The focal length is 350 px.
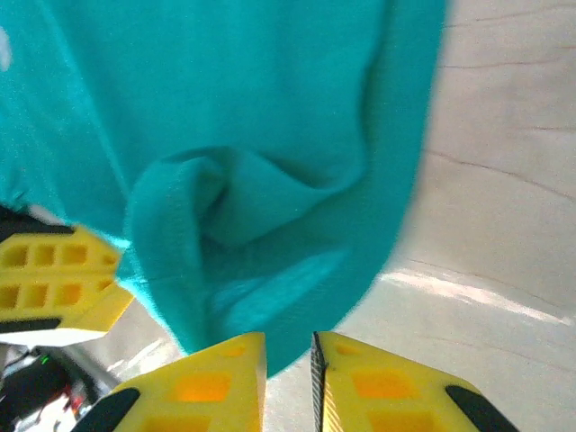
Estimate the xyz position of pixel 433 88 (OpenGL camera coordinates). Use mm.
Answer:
(41, 35, -96)

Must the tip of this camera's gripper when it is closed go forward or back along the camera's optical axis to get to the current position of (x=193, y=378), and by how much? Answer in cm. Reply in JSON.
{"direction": "back", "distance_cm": 2.2}

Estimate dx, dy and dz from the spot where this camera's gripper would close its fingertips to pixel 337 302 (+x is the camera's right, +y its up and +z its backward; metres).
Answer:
(0.018, 0.003, -0.038)

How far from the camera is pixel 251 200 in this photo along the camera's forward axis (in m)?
0.138

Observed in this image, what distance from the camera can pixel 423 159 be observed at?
10.4 centimetres

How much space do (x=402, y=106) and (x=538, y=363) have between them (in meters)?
0.084

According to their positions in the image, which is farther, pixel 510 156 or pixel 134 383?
pixel 510 156

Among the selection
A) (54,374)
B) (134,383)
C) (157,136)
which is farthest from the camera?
(54,374)

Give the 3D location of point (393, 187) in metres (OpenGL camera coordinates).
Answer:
(0.035, 0.009, -0.112)

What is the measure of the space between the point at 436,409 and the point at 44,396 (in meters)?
0.537

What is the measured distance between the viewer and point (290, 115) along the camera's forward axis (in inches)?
4.97

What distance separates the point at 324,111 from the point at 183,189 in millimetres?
56

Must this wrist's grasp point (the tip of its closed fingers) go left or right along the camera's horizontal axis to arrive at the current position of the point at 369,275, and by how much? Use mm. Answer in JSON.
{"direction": "right", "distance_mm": 29}

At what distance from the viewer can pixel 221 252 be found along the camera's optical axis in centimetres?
14.8

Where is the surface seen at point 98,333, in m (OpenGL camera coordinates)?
(-0.092, -0.058, -0.175)

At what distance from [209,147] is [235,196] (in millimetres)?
31

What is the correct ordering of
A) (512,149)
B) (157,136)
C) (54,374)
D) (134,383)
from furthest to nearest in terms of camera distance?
(54,374)
(157,136)
(512,149)
(134,383)

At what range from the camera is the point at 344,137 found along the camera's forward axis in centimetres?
11.6

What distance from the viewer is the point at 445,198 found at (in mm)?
104

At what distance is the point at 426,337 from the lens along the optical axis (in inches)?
4.75

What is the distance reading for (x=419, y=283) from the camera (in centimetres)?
11.6

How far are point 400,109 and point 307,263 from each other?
0.064 meters

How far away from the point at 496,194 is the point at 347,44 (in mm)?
61

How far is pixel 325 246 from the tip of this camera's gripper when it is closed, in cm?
4.9

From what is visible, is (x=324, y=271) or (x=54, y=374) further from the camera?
(x=54, y=374)

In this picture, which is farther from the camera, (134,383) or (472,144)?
(472,144)

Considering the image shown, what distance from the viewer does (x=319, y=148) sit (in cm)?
12.3
